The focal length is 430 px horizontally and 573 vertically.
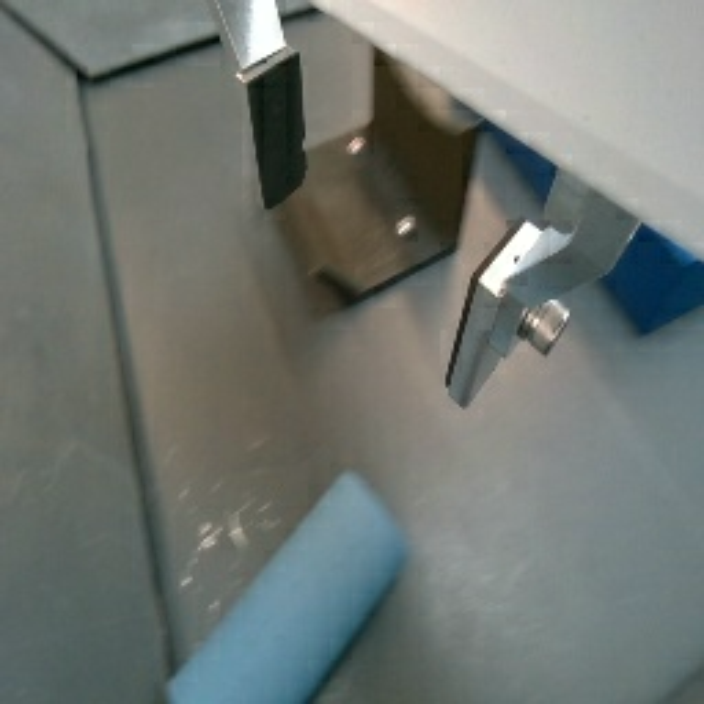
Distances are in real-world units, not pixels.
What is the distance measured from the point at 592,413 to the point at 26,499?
28.3 cm

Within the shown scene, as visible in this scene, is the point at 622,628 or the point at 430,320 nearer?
the point at 622,628

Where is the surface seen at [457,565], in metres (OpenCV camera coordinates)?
(0.055, 0.078, 0.208)

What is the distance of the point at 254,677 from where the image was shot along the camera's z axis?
0.17 meters

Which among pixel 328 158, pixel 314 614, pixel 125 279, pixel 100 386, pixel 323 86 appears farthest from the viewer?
pixel 323 86

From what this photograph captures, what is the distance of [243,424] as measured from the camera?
0.802ft

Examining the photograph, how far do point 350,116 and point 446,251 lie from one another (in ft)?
0.46

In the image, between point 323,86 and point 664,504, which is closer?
point 664,504

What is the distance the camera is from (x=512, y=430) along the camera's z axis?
23.8cm

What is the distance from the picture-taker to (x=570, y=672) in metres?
0.19

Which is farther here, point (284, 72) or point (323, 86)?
point (323, 86)

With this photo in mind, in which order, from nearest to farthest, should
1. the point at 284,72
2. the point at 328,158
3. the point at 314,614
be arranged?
the point at 284,72 → the point at 314,614 → the point at 328,158

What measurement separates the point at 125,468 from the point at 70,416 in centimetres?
3.3

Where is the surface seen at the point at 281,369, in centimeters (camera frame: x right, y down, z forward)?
(-3.8, 0.8, 26.0)

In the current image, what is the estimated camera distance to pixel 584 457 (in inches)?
9.02

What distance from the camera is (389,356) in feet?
0.86

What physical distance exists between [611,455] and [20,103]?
1.450 ft

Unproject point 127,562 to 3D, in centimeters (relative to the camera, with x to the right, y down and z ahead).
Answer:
(-9.9, 7.3, 19.5)

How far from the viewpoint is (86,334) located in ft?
0.81

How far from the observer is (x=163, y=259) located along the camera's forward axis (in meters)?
0.30

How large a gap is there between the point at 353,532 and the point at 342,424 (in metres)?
0.06

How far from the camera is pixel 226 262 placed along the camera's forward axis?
299mm

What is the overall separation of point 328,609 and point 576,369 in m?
0.18
